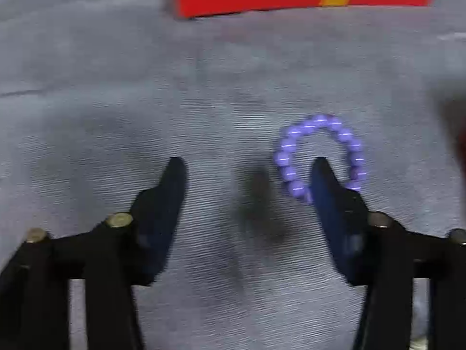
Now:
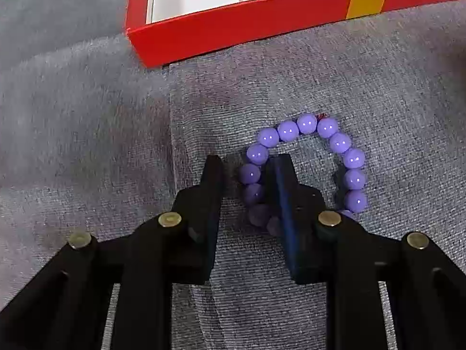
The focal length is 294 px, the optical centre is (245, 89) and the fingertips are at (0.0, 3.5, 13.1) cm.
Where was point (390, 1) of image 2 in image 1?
out of view
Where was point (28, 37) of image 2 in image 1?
out of view
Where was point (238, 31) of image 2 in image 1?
[251, 1]
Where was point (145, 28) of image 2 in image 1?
out of view
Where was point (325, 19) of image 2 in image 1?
[308, 3]
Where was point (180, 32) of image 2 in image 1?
out of view
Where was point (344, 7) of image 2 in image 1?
out of view
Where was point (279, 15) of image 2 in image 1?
out of view
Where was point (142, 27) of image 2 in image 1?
out of view
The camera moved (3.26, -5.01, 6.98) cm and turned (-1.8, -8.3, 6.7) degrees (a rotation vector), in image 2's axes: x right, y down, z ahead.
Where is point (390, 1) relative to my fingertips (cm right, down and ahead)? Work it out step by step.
In image 1: out of view, so can't triangulate
Depth ≈ 16.0 cm
Right of the camera ≈ 9.0 cm
Down from the camera ≈ -5.4 cm
From the fingertips = (right, down, depth) - fingertips = (9.0, -5.4, 16.0) - (0.0, 3.5, 13.1) = (9.0, -8.9, 2.9) cm
Between the fingers? no
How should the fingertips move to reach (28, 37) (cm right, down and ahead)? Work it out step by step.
In image 1: out of view, so can't triangulate
Depth ≈ 22.6 cm
Right of the camera ≈ -21.2 cm
Down from the camera ≈ -5.1 cm
From the fingertips = (right, down, depth) - fingertips = (-21.2, -5.1, 22.6) - (0.0, 3.5, 13.1) = (-21.2, -8.6, 9.5) cm
Between the fingers? no
